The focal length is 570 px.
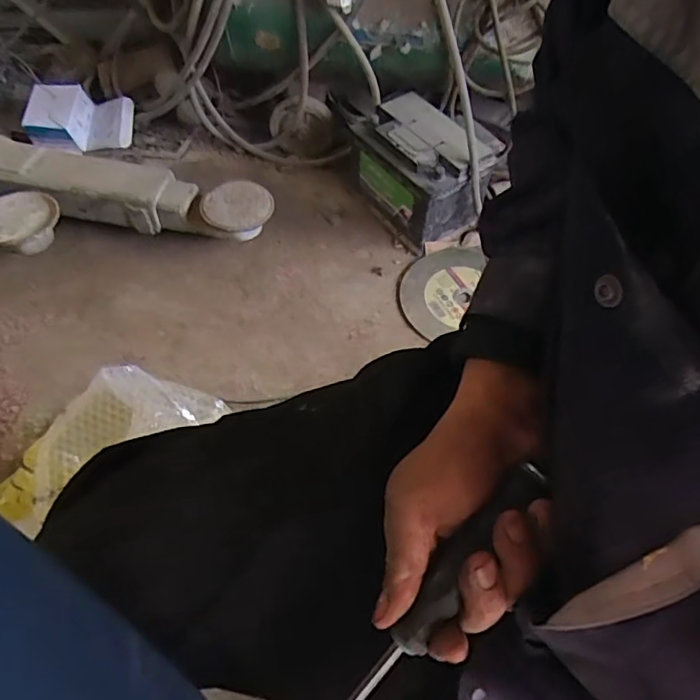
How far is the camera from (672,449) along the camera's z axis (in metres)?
0.20

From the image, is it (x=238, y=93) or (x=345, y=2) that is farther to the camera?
(x=238, y=93)

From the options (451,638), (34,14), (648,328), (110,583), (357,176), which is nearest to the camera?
(648,328)

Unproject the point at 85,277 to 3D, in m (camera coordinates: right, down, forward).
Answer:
(-0.477, -0.132, 1.042)

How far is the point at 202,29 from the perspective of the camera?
103.4 centimetres

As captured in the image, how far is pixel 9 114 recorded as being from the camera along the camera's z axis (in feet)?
4.45

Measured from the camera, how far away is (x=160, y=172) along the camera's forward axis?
41.78 inches

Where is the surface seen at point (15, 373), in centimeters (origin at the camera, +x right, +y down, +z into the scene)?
(-53.3, 3.6, 93.7)

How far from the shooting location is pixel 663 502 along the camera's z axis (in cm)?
21.7

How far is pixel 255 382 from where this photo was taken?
946 millimetres

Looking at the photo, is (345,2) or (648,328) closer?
(648,328)

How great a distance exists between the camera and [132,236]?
1066 millimetres

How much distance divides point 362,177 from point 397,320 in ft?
1.02

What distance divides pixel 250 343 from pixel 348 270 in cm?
22.8

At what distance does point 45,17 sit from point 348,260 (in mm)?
1057

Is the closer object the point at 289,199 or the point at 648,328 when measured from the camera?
the point at 648,328

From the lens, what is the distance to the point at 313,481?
1.396 ft

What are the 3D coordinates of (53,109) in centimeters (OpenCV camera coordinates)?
(-62.2, -50.8, 119.1)

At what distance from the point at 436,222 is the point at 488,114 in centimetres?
43.7

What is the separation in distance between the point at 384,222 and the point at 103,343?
1.862 ft

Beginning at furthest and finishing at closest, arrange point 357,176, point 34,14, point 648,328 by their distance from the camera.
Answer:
1. point 34,14
2. point 357,176
3. point 648,328

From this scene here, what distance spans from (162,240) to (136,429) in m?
0.50

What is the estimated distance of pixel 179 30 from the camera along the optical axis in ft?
3.62
